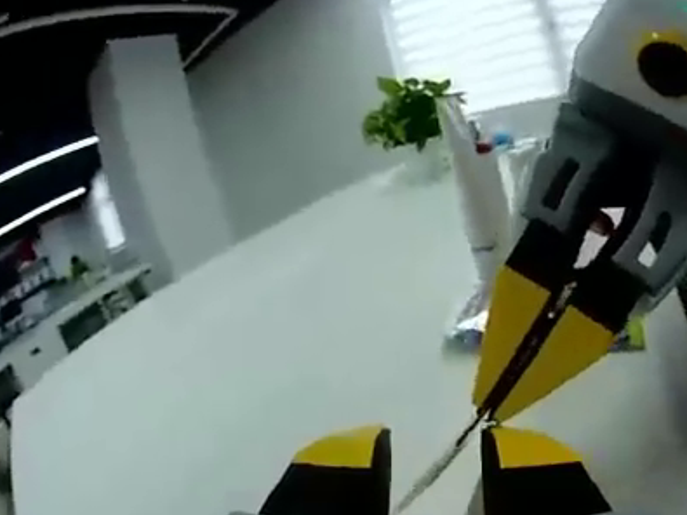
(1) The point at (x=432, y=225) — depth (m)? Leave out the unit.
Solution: 0.616
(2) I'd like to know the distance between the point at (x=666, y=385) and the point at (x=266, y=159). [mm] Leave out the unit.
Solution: 3528
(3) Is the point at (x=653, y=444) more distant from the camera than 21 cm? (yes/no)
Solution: no
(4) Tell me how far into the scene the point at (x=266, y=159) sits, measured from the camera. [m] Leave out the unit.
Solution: 3.391
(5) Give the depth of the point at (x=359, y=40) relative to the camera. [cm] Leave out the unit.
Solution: 251.7
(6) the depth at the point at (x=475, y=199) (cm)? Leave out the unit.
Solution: 33.3
